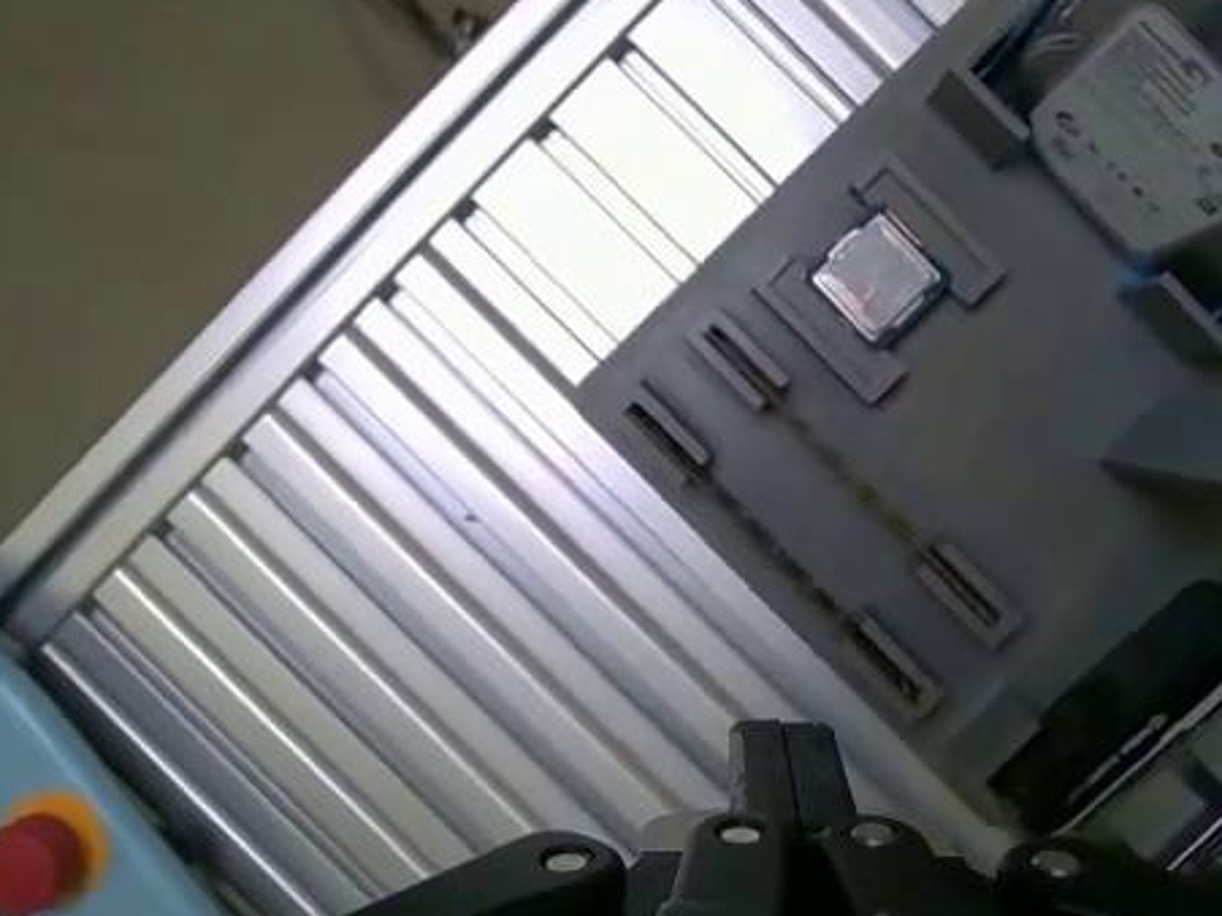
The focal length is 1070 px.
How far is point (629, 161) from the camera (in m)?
0.376
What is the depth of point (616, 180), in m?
0.376
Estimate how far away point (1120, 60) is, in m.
0.274
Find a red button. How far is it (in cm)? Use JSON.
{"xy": [28, 868], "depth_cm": 32.7}
